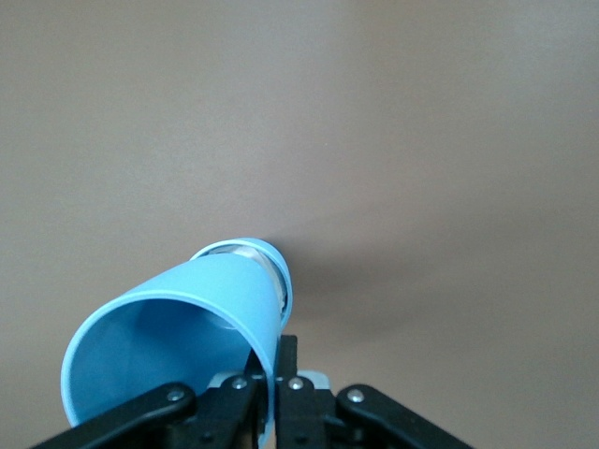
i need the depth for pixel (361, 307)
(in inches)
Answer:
Looks like 13.8 inches.
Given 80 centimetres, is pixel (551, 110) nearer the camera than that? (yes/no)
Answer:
Yes
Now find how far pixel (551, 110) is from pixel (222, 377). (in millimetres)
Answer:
374 millimetres
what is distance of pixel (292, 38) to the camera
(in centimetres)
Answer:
I'd estimate 33.6 centimetres.
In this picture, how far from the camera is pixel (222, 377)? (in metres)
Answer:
About 0.130 metres from the camera.
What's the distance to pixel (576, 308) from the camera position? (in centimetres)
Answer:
Roughly 35.0 centimetres.
